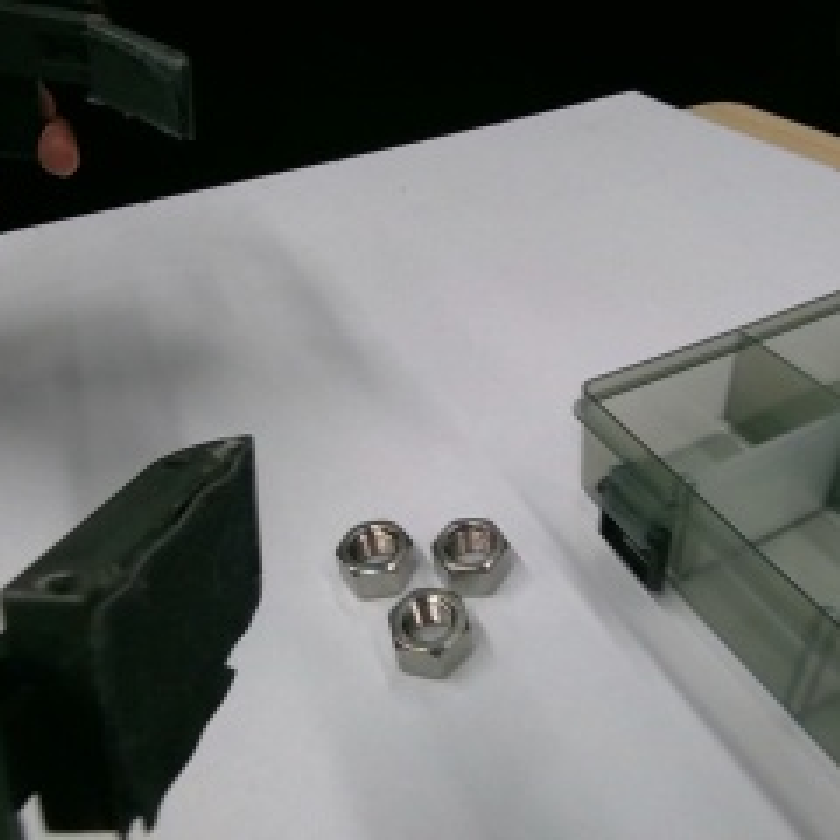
The real width of the small steel hex nut located at (474,558) is roughly one inch.
Along the camera's viewing axis, the small steel hex nut located at (474,558) is nine inches out.
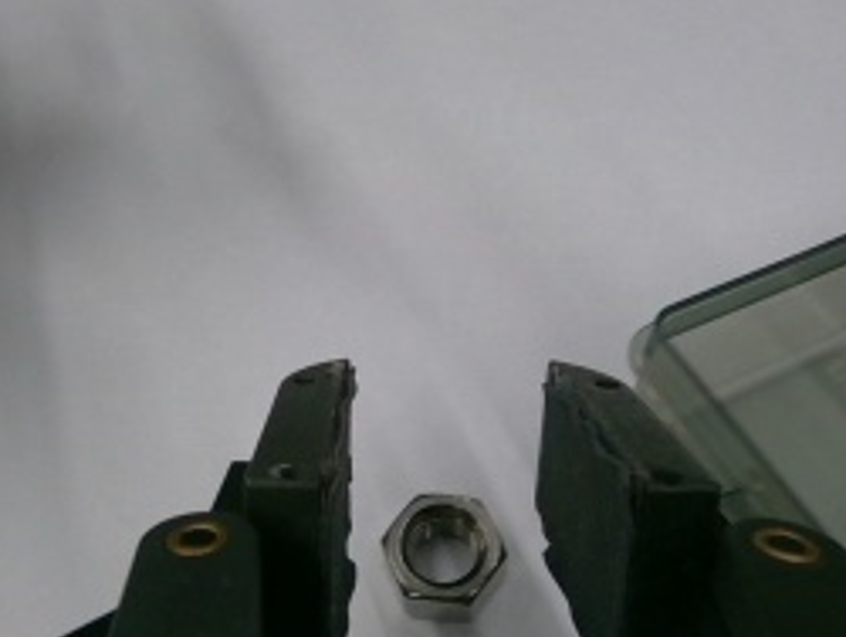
Along the camera's viewing axis, the small steel hex nut located at (438,516) is five inches out.
